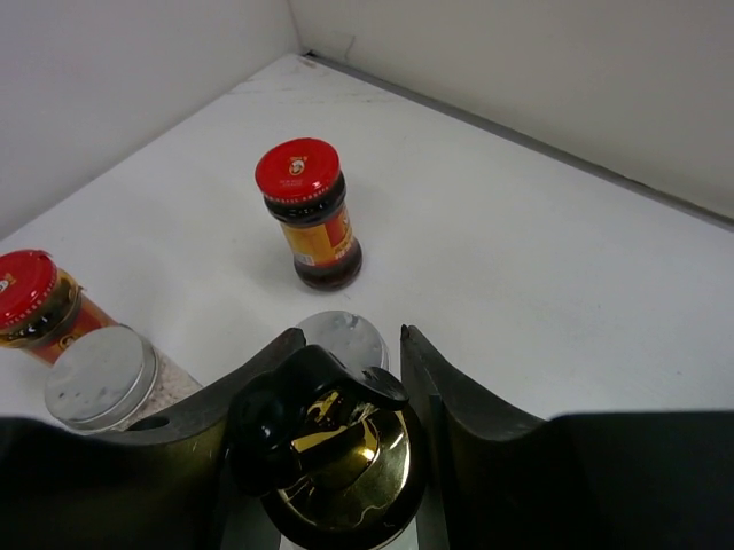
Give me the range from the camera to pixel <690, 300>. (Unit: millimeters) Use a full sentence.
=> Looking through the camera, pixel <690, 300> is about 377 millimeters away.
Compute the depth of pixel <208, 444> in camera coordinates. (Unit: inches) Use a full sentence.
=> Looking through the camera, pixel <208, 444> is about 2.5 inches away.
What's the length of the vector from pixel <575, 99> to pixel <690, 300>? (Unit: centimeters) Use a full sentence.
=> Measured point to point, pixel <575, 99> and pixel <690, 300> are 23.1 centimeters apart.
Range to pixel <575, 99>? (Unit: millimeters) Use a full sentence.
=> The camera sees pixel <575, 99> at a depth of 467 millimeters.
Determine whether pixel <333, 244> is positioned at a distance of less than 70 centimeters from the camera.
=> Yes.
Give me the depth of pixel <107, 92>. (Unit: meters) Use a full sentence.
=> Pixel <107, 92> has a depth from the camera of 0.561 meters.
